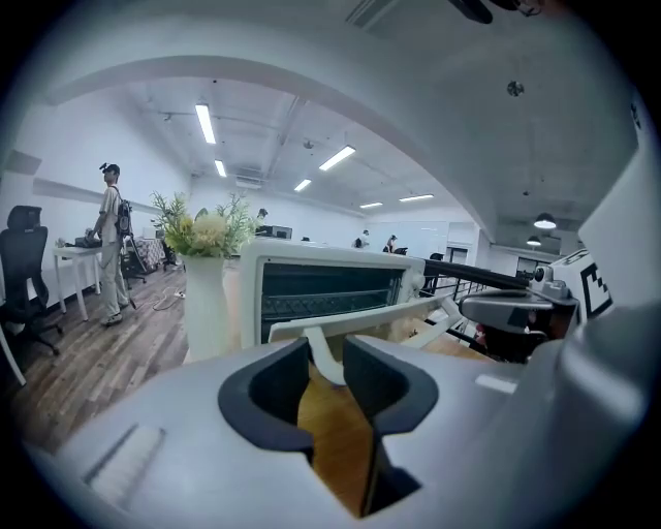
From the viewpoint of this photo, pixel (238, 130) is 2.37 m away.
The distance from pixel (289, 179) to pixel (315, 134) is 2.43 m.
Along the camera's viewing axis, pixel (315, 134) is 2.75 m out.
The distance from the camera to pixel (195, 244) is 0.19 m.
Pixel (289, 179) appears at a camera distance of 4.93 m.
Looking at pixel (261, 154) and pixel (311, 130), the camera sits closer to pixel (311, 130).
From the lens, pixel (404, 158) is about 3.11 m away.
